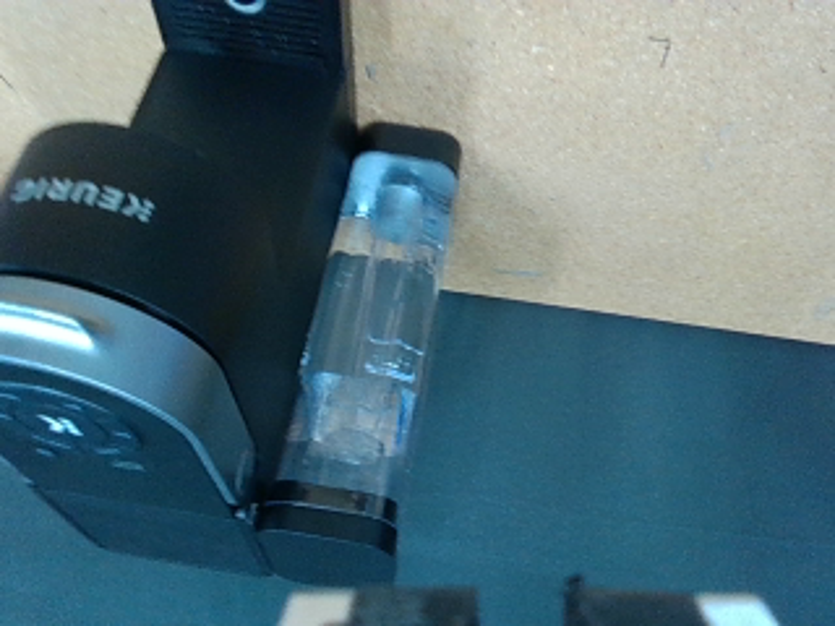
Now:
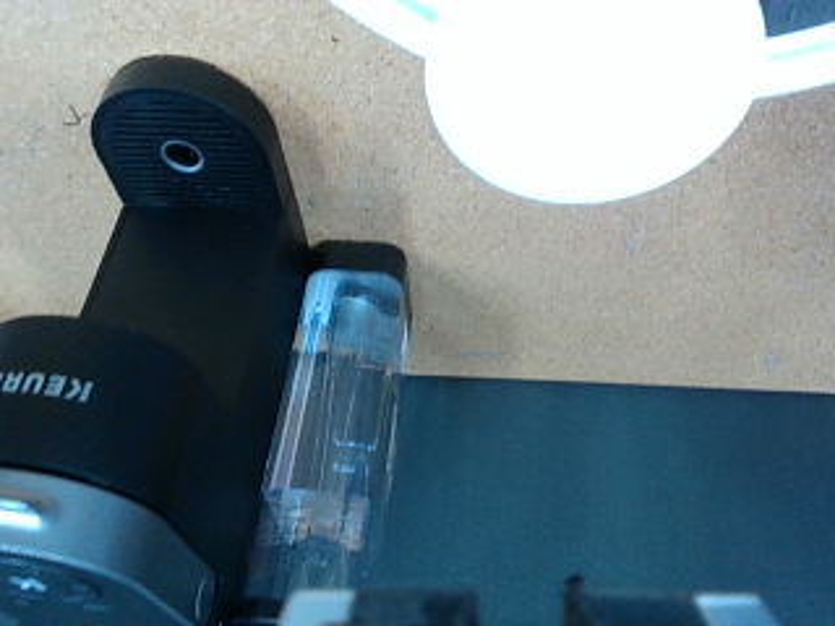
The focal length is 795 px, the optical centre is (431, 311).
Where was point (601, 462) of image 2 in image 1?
[632, 398]
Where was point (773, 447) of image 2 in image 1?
[811, 399]
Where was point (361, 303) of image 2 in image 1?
[410, 193]
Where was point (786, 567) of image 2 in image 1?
[817, 519]
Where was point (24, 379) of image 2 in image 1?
[74, 187]
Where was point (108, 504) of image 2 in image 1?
[168, 338]
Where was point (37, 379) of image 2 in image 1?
[89, 189]
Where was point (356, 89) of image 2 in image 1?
out of view
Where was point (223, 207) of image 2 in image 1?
[278, 62]
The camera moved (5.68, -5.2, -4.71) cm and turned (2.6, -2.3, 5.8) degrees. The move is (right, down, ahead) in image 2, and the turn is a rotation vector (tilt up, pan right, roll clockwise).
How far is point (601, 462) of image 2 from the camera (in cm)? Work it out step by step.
Match in image 1: (632, 398)
Lens distortion: small
Corrected for the turn = (632, 398) rotated by (-2.6, 2.3, -5.8) degrees = (677, 413)
Shift in x = 677 - 601 = 76 px
Pixels from centre = 677 - 431 = 246 px
Depth = (focal length * move right - pixels from centre * move ahead) / shift = (795 * 5.68 - 246 * (-4.71)) / 76 = (4515.6 - (-1158.66)) / 76 = 5674.26 / 76 = 74.7 cm
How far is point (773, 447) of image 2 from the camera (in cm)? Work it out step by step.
Match in image 1: (811, 399)
Lens distortion: small
Corrected for the turn = (811, 399) rotated by (-2.6, 2.3, -5.8) degrees = (862, 396)
Shift in x = 862 - 773 = 89 px
Pixels from centre = 862 - 431 = 431 px
Depth = (focal length * move right - pixels from centre * move ahead) / shift = (795 * 5.68 - 431 * (-4.71)) / 89 = (4515.6 - (-2030.01)) / 89 = 6545.61 / 89 = 73.5 cm
